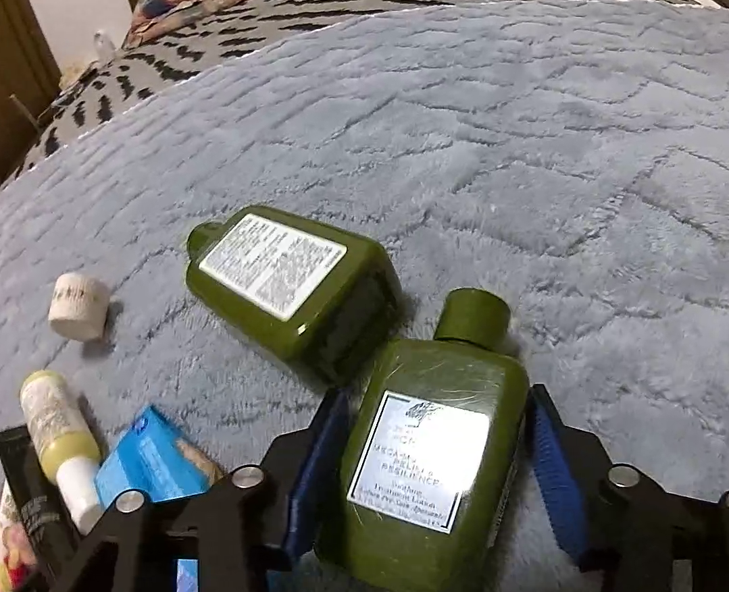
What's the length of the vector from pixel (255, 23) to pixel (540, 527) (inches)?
33.2 in
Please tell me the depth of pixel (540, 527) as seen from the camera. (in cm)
8.9 cm
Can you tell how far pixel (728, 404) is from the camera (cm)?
9.0 cm
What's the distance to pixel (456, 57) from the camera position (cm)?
28.3 cm
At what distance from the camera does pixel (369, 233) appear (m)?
0.177 m
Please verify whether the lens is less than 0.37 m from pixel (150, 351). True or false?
true
